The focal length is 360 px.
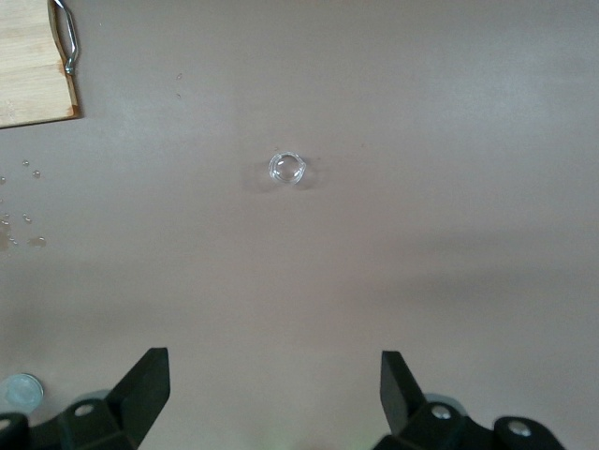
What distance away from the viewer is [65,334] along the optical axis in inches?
24.37

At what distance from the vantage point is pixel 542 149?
554 mm

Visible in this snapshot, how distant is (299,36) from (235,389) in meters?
0.588

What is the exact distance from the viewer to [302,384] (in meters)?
0.633

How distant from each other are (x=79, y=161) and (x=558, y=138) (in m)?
0.745

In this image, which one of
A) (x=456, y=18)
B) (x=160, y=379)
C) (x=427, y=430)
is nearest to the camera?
(x=427, y=430)

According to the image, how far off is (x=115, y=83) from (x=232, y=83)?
0.582 feet

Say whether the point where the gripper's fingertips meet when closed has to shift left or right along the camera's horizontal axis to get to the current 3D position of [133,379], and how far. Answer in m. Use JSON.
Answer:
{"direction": "left", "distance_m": 0.047}

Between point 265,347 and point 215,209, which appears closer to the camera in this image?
point 215,209

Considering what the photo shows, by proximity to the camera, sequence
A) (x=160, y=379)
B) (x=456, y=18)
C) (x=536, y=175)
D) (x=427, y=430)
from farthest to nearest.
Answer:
(x=536, y=175) > (x=456, y=18) > (x=160, y=379) > (x=427, y=430)

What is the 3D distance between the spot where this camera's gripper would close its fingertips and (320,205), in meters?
0.424

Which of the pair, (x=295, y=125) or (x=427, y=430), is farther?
(x=295, y=125)

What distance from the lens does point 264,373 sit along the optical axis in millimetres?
630

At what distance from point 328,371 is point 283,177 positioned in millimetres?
342

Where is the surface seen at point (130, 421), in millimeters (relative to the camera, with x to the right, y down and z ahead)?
(-56, 63, 117)

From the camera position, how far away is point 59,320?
0.614 meters

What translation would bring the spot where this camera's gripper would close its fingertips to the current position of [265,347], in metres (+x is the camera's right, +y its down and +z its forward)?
(-0.052, 0.147, 0.457)

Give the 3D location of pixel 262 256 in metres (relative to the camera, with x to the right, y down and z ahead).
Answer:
(-0.064, 0.049, 0.591)

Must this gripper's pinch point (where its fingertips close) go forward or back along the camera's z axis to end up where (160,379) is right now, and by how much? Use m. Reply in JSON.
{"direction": "back", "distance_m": 0.018}

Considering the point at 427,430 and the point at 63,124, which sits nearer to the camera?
the point at 427,430

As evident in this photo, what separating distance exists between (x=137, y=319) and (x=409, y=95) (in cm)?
57.1

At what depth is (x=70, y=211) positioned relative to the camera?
0.580 metres

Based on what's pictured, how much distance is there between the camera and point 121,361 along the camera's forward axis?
628 mm

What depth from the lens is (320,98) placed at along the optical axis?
21.45 inches

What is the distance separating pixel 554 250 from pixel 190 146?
606 millimetres

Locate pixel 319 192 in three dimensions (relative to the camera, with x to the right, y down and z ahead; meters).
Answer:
(0.028, -0.053, 0.571)

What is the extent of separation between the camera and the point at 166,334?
24.33 inches
